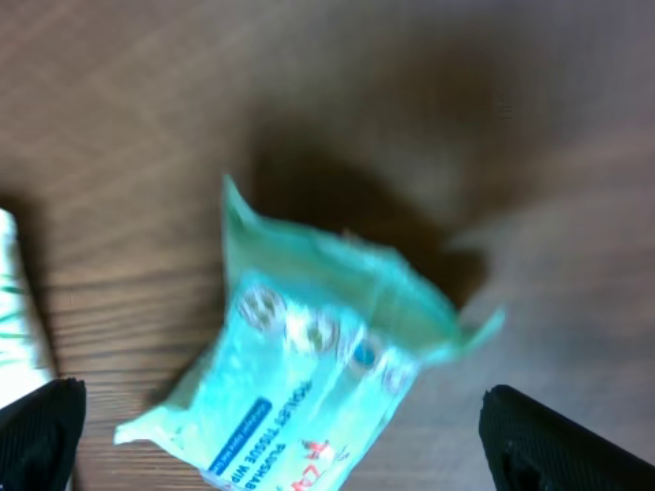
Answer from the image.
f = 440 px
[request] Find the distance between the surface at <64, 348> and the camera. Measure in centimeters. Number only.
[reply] 17.4
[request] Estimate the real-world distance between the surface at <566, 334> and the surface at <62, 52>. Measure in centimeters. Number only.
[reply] 17.1
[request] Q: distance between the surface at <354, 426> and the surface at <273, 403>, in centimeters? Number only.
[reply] 2.5
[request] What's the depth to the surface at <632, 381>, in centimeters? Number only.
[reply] 13.9
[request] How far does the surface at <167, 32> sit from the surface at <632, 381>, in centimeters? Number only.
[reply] 16.7
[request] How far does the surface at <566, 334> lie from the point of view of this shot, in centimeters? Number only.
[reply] 13.7
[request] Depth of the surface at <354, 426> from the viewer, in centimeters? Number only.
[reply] 13.0
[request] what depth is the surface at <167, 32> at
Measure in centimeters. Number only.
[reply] 11.6
